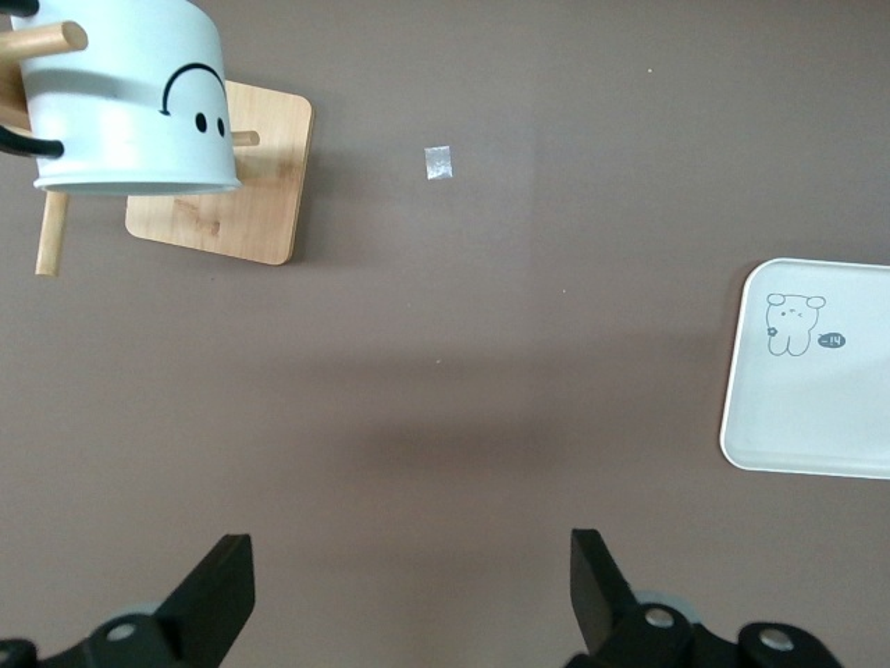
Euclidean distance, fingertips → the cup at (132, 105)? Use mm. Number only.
225
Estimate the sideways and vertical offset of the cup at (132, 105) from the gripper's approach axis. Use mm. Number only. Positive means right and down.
(-132, -160)
